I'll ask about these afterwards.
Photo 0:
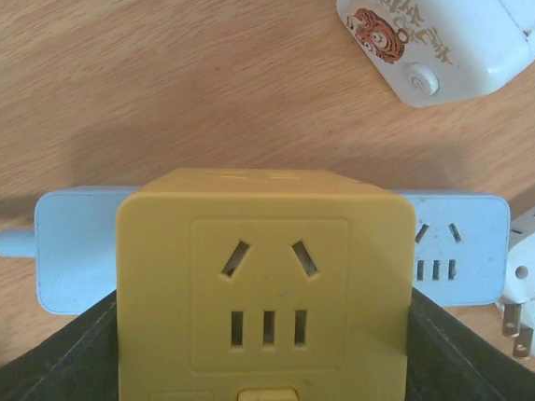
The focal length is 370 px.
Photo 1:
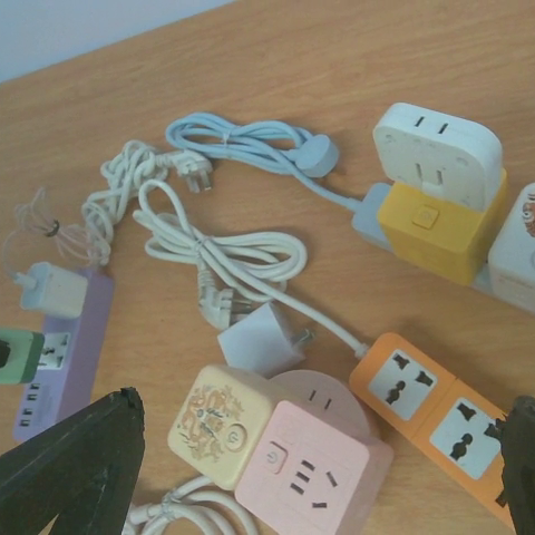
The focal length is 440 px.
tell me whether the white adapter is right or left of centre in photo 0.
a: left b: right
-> b
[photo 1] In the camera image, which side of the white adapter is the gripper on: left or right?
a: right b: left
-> b
